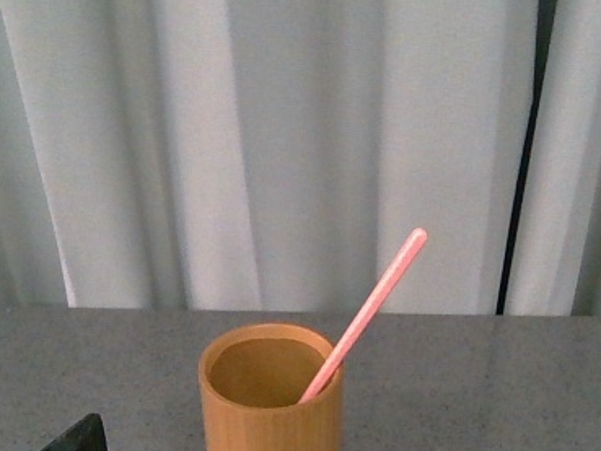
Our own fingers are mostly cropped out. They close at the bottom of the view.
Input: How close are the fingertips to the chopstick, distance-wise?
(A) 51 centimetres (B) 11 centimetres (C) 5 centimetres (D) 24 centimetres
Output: (D) 24 centimetres
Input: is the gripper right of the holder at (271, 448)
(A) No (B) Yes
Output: (B) Yes
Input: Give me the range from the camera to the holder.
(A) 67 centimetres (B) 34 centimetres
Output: (B) 34 centimetres
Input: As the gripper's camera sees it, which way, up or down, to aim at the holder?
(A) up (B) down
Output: (B) down
